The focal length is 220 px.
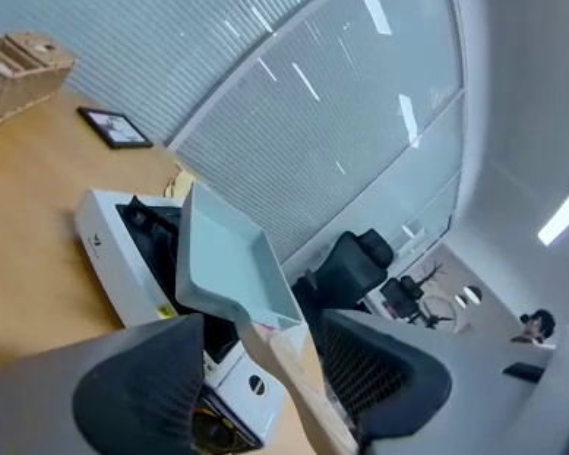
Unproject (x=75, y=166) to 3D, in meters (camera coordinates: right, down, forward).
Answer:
(-0.368, -0.103, 0.282)

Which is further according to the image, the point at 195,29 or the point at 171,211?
the point at 195,29

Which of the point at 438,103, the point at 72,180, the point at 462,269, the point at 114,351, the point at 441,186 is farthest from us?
the point at 462,269

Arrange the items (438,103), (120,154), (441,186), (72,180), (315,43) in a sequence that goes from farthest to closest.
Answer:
1. (441,186)
2. (438,103)
3. (315,43)
4. (120,154)
5. (72,180)

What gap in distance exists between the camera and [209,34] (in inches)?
19.68

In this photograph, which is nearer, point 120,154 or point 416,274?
point 120,154

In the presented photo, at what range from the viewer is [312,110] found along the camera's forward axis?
843mm

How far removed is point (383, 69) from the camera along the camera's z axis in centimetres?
83.6

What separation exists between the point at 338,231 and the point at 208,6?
1472mm

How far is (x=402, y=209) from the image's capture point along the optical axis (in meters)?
1.854

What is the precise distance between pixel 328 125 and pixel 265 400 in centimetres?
99.2

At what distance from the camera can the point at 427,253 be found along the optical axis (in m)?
3.482

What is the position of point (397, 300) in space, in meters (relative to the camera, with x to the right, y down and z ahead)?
(1.344, 0.881, 2.480)

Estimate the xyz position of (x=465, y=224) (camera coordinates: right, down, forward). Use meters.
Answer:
(3.003, 0.004, 3.159)

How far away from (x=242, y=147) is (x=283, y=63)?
0.349m

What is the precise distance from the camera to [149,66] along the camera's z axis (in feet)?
1.599

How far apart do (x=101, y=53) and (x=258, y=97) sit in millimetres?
531

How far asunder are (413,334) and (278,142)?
910mm

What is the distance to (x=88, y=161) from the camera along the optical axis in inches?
12.46

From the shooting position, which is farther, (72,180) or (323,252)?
(323,252)

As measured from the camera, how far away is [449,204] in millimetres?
2443

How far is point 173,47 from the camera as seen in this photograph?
48.1 cm

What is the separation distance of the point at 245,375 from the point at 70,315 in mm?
196
